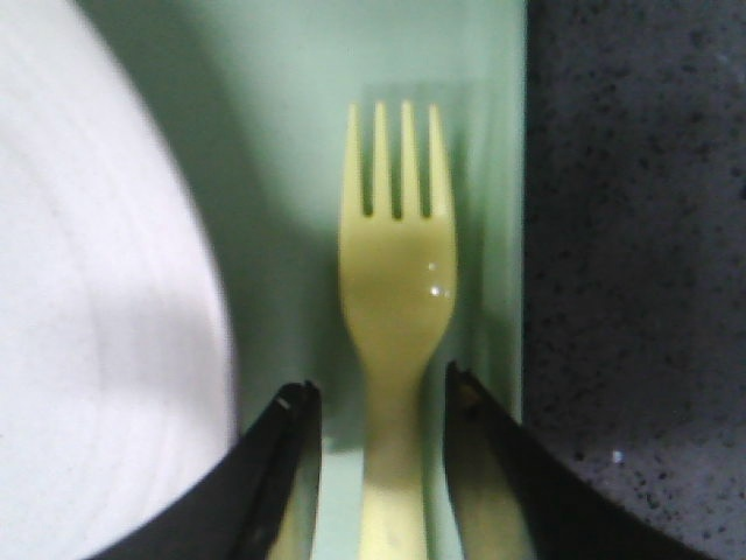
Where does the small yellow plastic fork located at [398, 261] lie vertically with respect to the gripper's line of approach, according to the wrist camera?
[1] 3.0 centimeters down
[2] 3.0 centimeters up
[2] 3.0 centimeters up
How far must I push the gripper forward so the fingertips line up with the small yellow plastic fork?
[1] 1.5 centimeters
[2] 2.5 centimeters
[1] 1.5 centimeters
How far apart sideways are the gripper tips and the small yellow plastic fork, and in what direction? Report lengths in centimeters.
0.3 centimeters right
